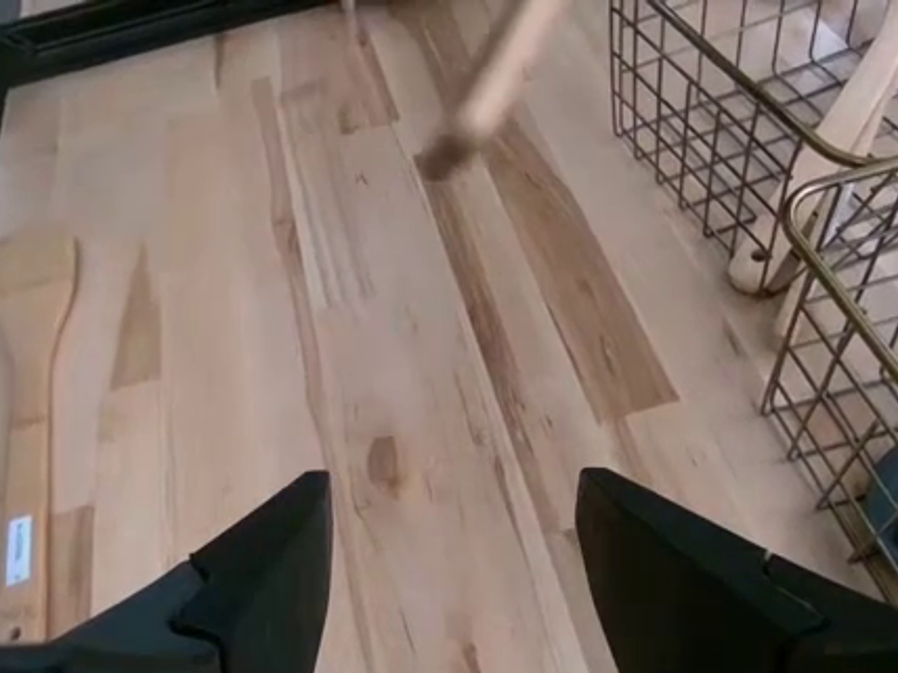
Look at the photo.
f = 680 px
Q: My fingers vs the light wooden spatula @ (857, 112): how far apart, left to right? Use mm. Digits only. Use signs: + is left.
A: -241
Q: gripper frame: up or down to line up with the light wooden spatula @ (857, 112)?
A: up
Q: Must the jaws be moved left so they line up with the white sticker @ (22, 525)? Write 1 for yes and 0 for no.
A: 1
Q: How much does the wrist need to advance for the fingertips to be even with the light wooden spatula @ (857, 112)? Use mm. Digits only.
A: 305
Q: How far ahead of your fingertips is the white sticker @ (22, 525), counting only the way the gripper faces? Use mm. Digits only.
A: 208
